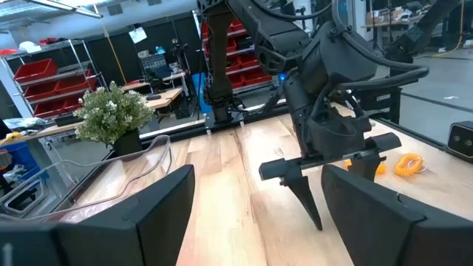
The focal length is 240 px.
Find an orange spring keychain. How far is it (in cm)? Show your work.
Pixel: (409, 165)
Edges: (394, 169), (422, 160)
Size in pixels = √((422 - 394)² + (169 - 160)²) = 29 px
Physical size ≈ 4.5 cm
Depth = focal length · physical size / size in pixels = 240 · 4.5 / 29 = 37.2 cm
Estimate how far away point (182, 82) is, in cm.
348.8
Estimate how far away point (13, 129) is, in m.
2.08
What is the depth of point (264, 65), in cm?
33.9
